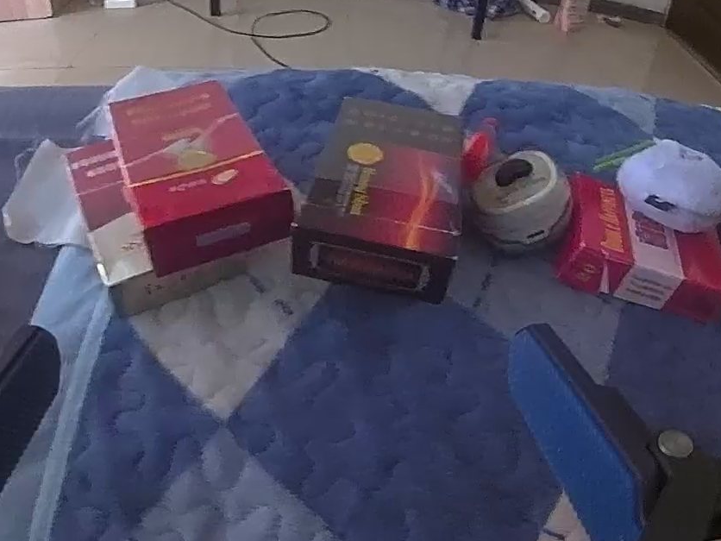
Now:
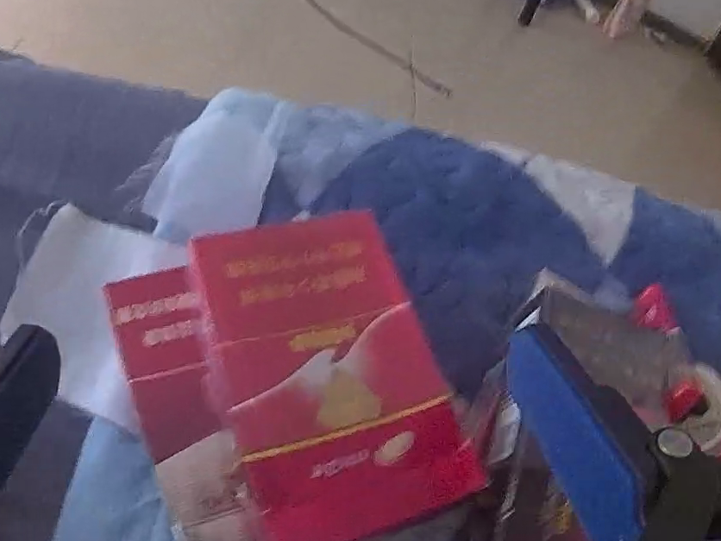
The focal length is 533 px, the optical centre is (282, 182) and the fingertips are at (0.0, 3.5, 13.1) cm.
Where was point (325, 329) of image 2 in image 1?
[183, 130]
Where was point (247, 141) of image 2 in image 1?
[155, 80]
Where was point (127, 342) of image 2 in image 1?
[77, 177]
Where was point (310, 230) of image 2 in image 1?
[177, 92]
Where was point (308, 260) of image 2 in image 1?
[175, 104]
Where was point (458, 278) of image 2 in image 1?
[316, 140]
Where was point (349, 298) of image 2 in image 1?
[200, 116]
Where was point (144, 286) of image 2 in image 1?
[87, 151]
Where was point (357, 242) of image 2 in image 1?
[206, 93]
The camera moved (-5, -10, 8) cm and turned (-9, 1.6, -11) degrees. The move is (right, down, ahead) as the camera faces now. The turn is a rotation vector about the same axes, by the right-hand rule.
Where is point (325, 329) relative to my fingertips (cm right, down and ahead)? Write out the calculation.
Match in image 1: (183, 130)
Lens distortion: small
With the camera's turn undone = (183, 130) rotated by (9, -1.6, 11) degrees = (185, 23)
Shift in y = 23 - 329 = -306 px
Pixels from centre = 23 - 182 = -159 px
Depth = (focal length * move down - pixels from centre * move ahead) / shift = (533 * (-10) - (-159) * 8) / (-306) = (-5330 - (-1272)) / (-306) = -4058 / (-306) = 13.3 cm
Right of the camera = (x - centre x) * depth / focal length = (325 - 282) * 13.3 / 533 = 1.1 cm
Down from the camera = (y - centre y) * depth / focal length = (329 - 182) * 13.3 / 533 = 3.7 cm
From the fingertips = (right, down, depth) - fingertips = (1.1, 3.7, 13.3) - (0.0, 3.5, 13.1) = (1.1, 0.2, 0.2) cm
Between the fingers? yes
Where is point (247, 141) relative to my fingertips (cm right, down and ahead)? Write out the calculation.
Match in image 1: (155, 80)
Lens distortion: small
With the camera's turn undone = (155, 80) rotated by (9, -1.6, 11) degrees = (164, -36)
Shift in y = -36 - 141 = -177 px
Pixels from centre = -36 - 182 = -218 px
Depth = (focal length * move down - pixels from centre * move ahead) / shift = (533 * (-10) - (-218) * 8) / (-177) = (-5330 - (-1744)) / (-177) = -3586 / (-177) = 20.3 cm
Right of the camera = (x - centre x) * depth / focal length = (247 - 282) * 20.3 / 533 = -1.3 cm
Down from the camera = (y - centre y) * depth / focal length = (141 - 182) * 20.3 / 533 = -1.6 cm
From the fingertips = (right, down, depth) - fingertips = (-1.3, -1.6, 20.3) - (0.0, 3.5, 13.1) = (-1.3, -5.1, 7.2) cm
Between the fingers? no
